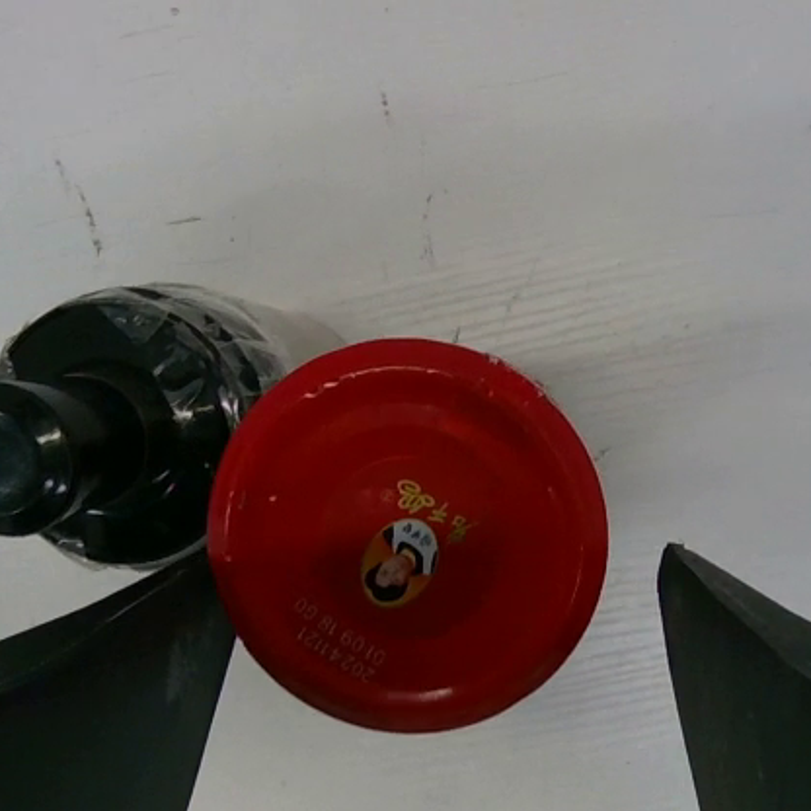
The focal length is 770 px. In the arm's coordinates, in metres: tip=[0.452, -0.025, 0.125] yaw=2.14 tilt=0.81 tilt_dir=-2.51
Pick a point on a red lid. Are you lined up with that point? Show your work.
Red lid: pixel (410, 517)
Spot straight below the gripper: (449, 564)
Offset right in the image ≈ -0.004 m
Offset up in the image ≈ 0.012 m
Image right, in the arm's axes = (cos(yaw), sin(yaw)) = (cos(2.14), sin(2.14)) = (-0.539, 0.842)
Image up, in the arm's axes = (-sin(yaw), cos(yaw)) = (-0.842, -0.539)
Move = offset right × image right + offset up × image up = -0.004 × (-0.539, 0.842) + 0.012 × (-0.842, -0.539) = (-0.008, -0.010) m
New position = tip + move = (0.452, -0.025) + (-0.008, -0.010) = (0.444, -0.035) m
Length of the move = √((-0.008)² + (-0.010)²) = 0.013 m
Lined up (within 0.02 m)? 0.013 < 0.02, so yes
